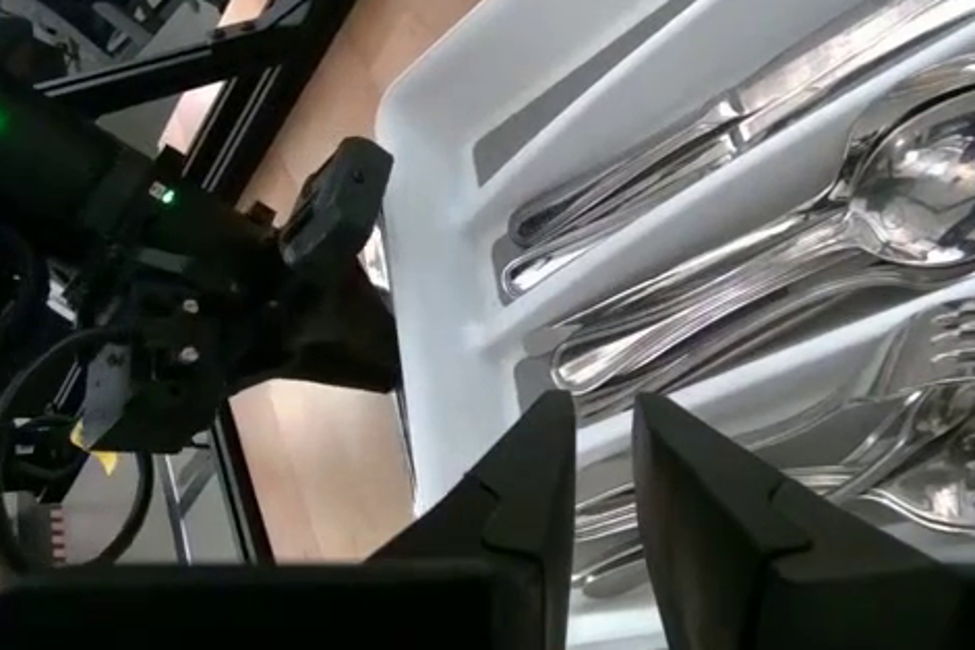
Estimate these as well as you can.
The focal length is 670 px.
The forward distance from the fingertips along the gripper's pointing direction to the spoon at (967, 179) is 0.062 m.
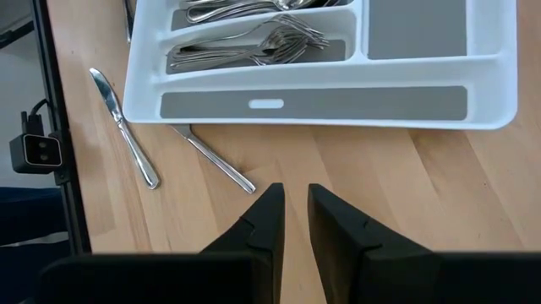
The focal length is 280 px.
The forward distance from the fingertips along the gripper's pointing direction to the stray knife at (150, 177) is 0.222 m.
